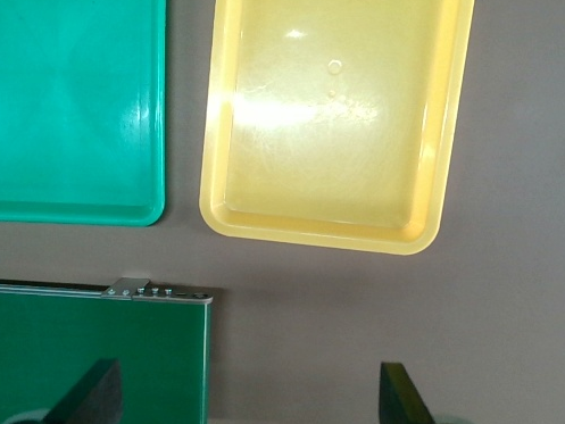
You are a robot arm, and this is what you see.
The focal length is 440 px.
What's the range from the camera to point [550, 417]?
I'd say 54.1 cm.
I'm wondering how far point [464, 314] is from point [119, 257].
Around 41.7 cm.
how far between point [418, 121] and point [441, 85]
Approximately 4.4 cm.
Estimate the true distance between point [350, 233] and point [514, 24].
My estimate is 29.1 cm.
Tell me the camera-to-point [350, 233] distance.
49.4 cm, roughly.
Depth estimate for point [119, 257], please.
It's about 52.2 cm away.
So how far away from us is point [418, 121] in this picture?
Around 49.1 cm.
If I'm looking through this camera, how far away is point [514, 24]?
Looks like 47.7 cm.
